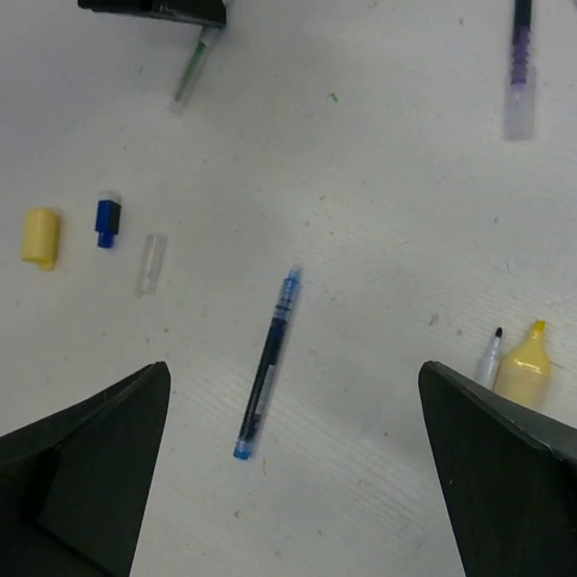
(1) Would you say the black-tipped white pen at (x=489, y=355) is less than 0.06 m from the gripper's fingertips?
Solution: no
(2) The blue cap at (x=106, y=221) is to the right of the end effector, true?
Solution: no
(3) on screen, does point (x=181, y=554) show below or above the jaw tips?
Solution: Point (x=181, y=554) appears below the jaw tips in the picture.
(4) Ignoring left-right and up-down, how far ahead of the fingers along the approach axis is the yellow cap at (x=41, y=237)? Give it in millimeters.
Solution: Approx. 170 mm.
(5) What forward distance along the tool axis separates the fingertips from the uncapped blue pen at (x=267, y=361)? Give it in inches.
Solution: 2.8 in more.
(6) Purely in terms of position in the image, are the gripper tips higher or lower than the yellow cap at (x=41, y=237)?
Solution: The gripper tips are lower in the image.
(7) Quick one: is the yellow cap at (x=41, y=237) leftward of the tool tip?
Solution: yes
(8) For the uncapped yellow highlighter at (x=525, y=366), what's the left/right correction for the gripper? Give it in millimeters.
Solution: Roughly 115 mm to the right for the uncapped yellow highlighter at (x=525, y=366).
